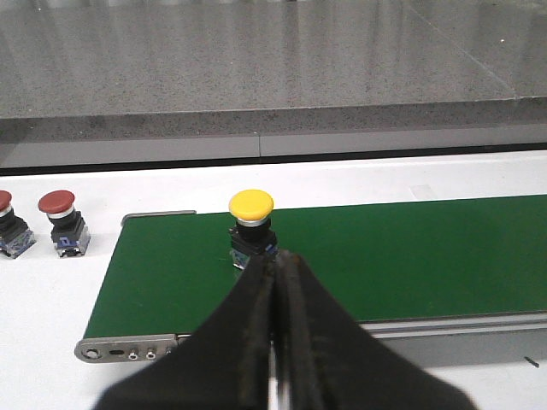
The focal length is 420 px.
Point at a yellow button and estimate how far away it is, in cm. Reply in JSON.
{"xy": [251, 204], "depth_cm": 34.6}
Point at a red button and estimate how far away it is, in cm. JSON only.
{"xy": [57, 201], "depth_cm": 47.4}
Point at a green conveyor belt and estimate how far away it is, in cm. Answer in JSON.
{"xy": [466, 256], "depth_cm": 39.7}
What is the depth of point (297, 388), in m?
0.070
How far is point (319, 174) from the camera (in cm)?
63.3
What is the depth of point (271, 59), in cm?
76.0
